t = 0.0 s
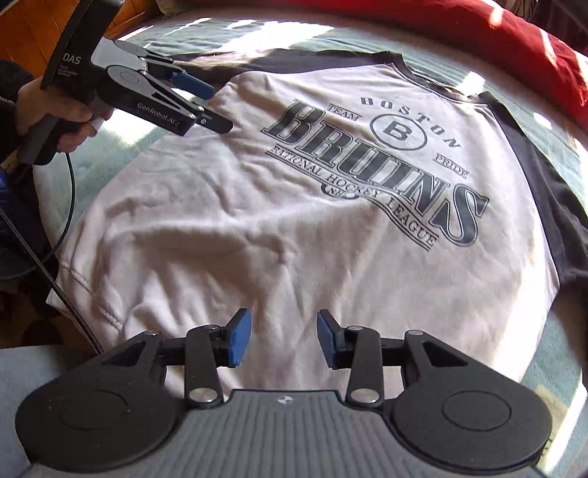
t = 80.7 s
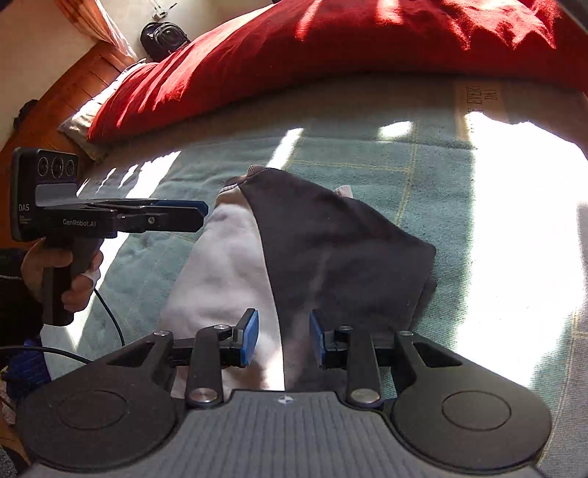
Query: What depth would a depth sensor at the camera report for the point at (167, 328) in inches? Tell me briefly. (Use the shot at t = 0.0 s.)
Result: Approximately 7 inches.
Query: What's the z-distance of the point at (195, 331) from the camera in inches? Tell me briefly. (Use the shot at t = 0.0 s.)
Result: 4 inches, roughly.
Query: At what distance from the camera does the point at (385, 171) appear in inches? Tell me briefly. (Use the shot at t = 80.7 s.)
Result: Somewhere near 11 inches.
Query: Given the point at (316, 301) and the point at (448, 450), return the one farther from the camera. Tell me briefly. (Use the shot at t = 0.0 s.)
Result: The point at (316, 301), by depth.
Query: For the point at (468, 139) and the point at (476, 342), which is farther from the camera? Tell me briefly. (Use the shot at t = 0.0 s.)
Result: Looks like the point at (468, 139).
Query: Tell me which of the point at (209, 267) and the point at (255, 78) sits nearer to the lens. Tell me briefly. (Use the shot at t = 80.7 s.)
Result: Should be the point at (209, 267).
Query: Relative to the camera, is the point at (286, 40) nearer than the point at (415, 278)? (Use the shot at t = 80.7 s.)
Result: no
